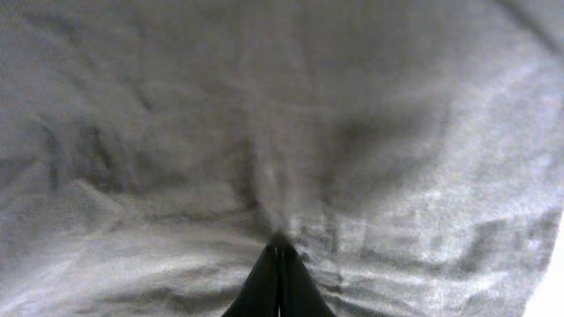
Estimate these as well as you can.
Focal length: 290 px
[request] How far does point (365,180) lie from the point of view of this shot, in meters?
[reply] 0.092m
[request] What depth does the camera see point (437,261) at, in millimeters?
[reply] 99mm
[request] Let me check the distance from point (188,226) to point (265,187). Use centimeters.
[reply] 3.3cm
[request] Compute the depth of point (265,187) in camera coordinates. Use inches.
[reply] 3.8in
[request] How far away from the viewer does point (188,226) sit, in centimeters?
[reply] 10.3cm
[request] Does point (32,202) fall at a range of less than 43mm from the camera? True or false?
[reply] false
